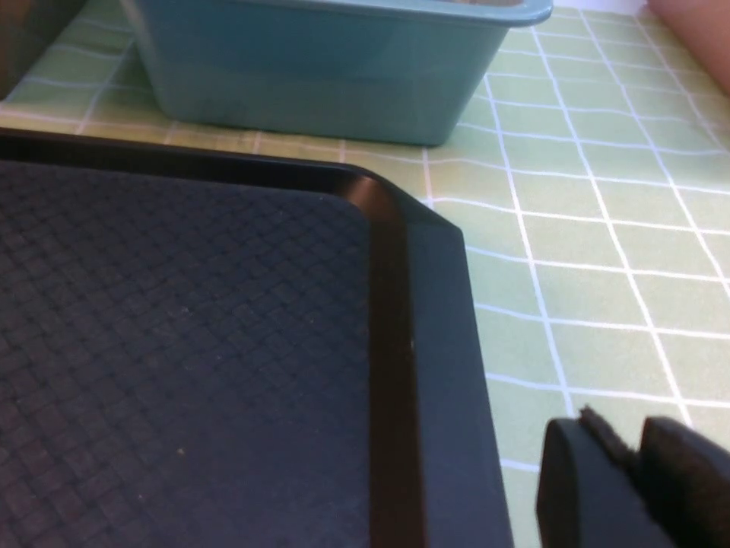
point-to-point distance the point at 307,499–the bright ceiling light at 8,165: bright ceiling light not visible
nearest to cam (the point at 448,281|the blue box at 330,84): the point at 448,281
